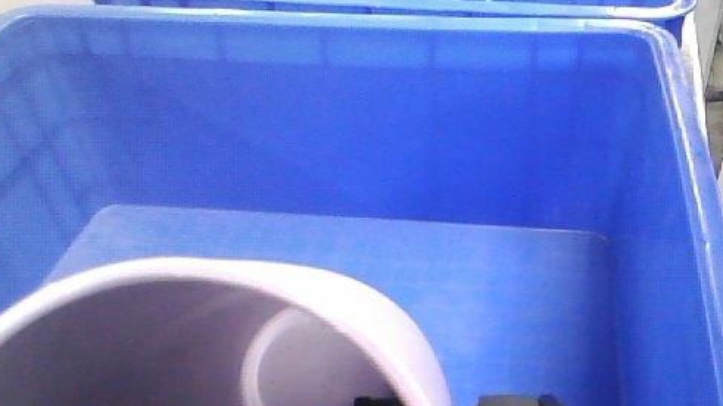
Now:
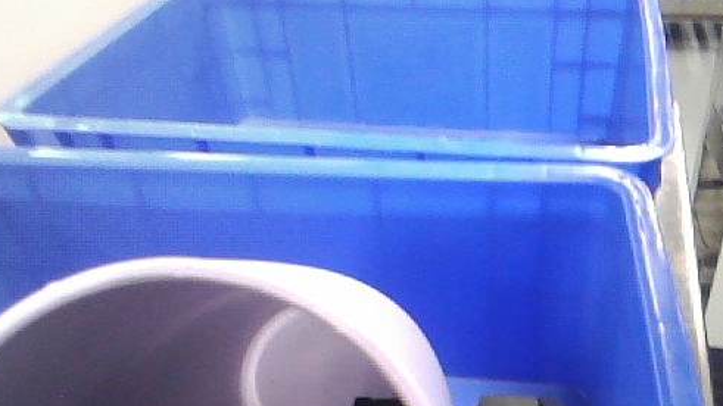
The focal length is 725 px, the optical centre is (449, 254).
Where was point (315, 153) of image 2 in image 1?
[374, 13]
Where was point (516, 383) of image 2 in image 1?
[546, 230]
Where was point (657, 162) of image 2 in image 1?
[680, 19]
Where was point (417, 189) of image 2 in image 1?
[468, 40]
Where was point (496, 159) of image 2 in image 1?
[538, 16]
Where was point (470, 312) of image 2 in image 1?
[509, 161]
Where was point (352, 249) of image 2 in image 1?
[407, 100]
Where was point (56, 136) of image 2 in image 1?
out of view
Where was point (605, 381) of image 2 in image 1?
[630, 212]
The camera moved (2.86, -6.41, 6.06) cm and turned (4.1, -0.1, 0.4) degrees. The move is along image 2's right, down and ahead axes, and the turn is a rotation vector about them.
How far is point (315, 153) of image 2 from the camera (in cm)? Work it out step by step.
In image 1: (374, 13)
Lens distortion: small
Corrected for the turn = (374, 13) rotated by (-4.1, 0.1, -0.4) degrees = (375, 70)
Parallax in y = 70 - 153 = -83 px
Pixels from centre = 70 - 254 = -184 px
Depth = (focal length * move down - pixels from centre * move ahead) / parallax = (725 * (-6.41) - (-184) * 6.06) / (-83) = (-4647.25 - (-1115.04)) / (-83) = -3532.21 / (-83) = 42.6 cm
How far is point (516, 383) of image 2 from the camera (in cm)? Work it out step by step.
In image 1: (546, 230)
Lens distortion: small
Corrected for the turn = (546, 230) rotated by (-4.1, 0.1, -0.4) degrees = (547, 281)
Parallax in y = 281 - 383 = -102 px
Pixels from centre = 281 - 254 = 27 px
Depth = (focal length * move down - pixels from centre * move ahead) / parallax = (725 * (-6.41) - 27 * 6.06) / (-102) = (-4647.25 - 163.62) / (-102) = -4810.87 / (-102) = 47.2 cm
